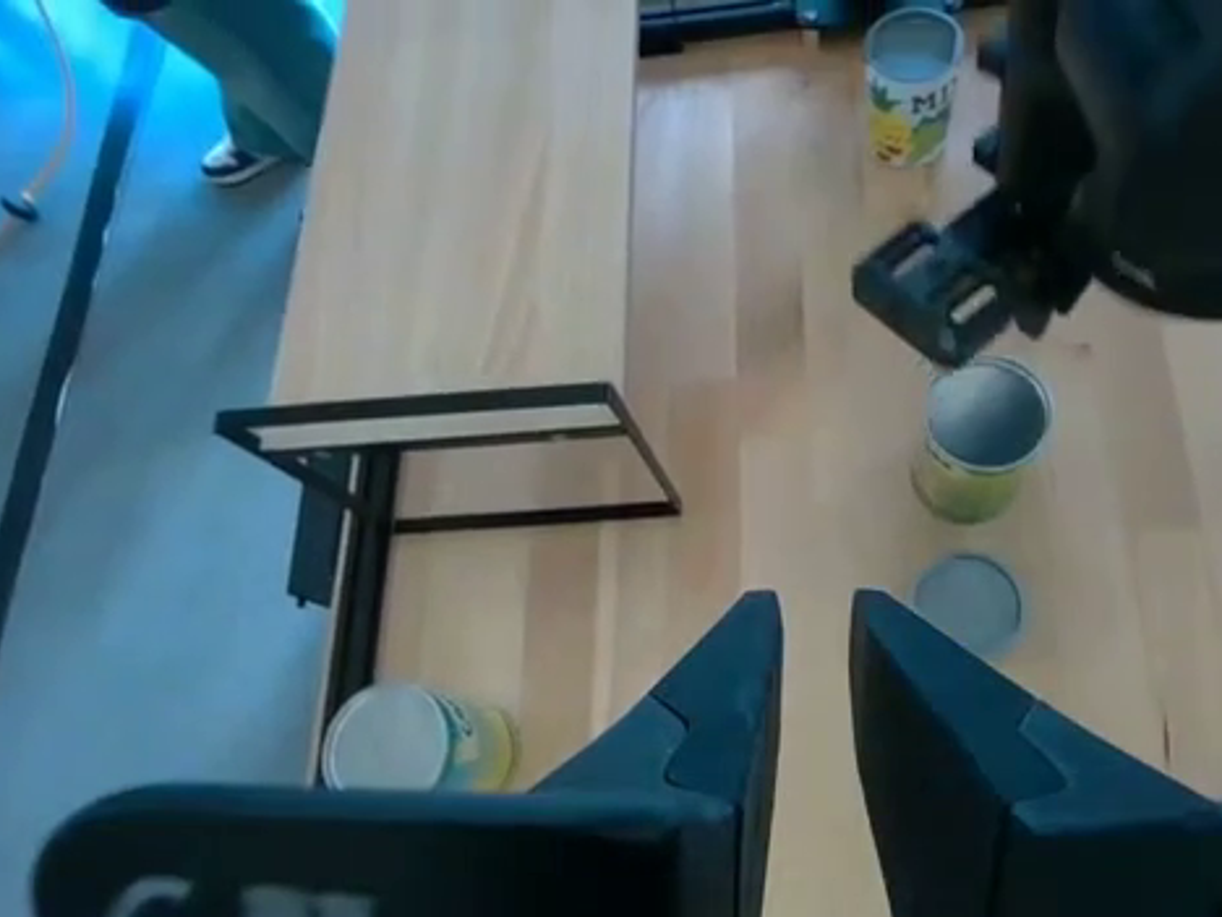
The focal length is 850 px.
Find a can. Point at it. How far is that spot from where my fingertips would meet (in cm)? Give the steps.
Where the fingertips would meet: at (809, 627), depth ≈ 11.0 cm
Can: at (988, 401), depth ≈ 45.4 cm
Ahead = object depth − fingertip depth = 45.4 − 11.0 = 34.4 cm
Right of the fingertips ≈ 12.8 cm
Down from the fingertips ≈ -6.1 cm
Total distance = √(ahead² + right² + down²) = √(34.4² + 12.8² + (-6.1)²) = 37.2 cm
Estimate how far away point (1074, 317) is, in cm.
56.8
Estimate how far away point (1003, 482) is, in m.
0.460
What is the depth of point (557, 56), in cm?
51.6
